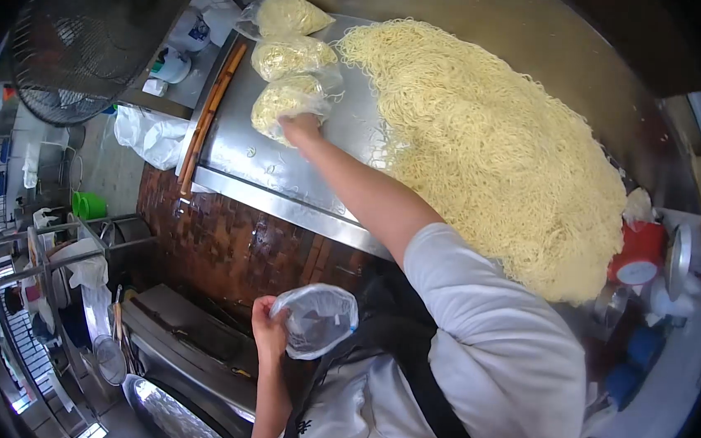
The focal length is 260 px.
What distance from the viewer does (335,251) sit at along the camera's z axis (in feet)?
4.80

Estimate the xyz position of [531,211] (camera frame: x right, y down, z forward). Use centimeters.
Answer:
(44.7, -2.3, 51.7)

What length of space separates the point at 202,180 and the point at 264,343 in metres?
0.48

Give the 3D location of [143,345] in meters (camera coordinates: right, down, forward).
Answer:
(-1.006, 0.603, 0.819)

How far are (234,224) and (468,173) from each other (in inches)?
56.72

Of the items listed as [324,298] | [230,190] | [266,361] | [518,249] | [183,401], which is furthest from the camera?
[183,401]

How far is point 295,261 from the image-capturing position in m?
1.52

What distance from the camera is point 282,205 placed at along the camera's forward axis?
0.63 m

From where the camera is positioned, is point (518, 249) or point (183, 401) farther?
point (183, 401)

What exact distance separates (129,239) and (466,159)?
8.408ft

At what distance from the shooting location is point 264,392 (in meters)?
0.37

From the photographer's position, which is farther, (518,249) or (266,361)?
(518,249)

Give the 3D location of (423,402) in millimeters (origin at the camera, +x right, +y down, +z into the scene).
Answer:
(68, 164, 180)

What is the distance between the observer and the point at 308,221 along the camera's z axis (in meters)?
0.62

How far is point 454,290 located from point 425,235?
0.09 meters

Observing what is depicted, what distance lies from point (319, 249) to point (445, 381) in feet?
4.43

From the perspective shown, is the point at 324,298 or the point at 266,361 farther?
the point at 324,298

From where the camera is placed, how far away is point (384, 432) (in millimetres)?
167

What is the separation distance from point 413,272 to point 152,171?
81.43 inches

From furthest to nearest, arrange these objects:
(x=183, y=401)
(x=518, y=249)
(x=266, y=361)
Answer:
(x=183, y=401)
(x=518, y=249)
(x=266, y=361)

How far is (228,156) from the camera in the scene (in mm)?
647

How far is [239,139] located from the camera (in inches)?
25.36

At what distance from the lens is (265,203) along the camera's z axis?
63.0 cm
